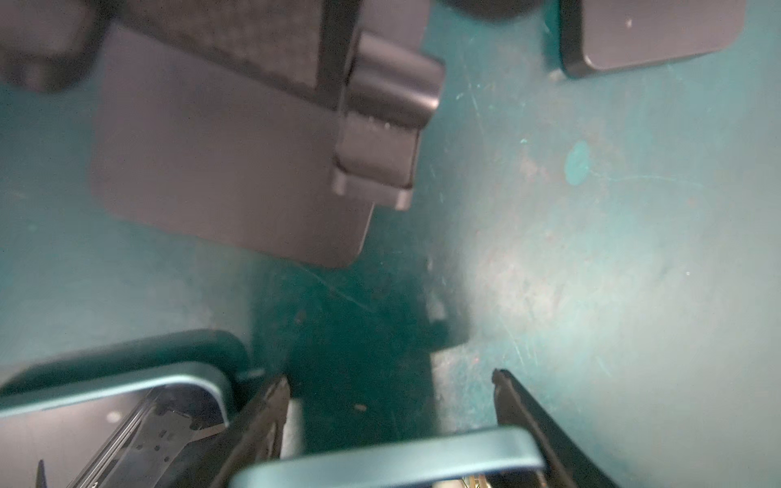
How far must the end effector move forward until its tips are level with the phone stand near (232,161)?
1.6 centimetres.

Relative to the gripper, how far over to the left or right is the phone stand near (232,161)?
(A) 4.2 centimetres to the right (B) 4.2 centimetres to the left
B

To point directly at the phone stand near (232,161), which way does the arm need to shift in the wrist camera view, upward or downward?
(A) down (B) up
B

